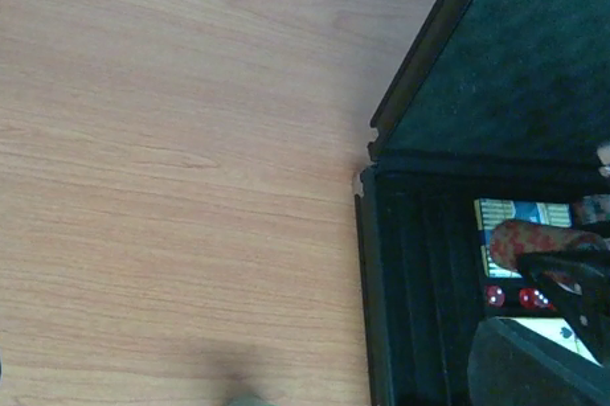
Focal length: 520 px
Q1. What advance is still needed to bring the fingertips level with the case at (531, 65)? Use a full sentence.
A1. Ignoring sideways offset, the case at (531, 65) is ahead of the fingertips along the approach axis by 0.289 m.

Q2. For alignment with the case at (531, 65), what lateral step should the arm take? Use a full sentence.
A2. In the left-right direction, the case at (531, 65) is displaced from the claw by 0.210 m right.

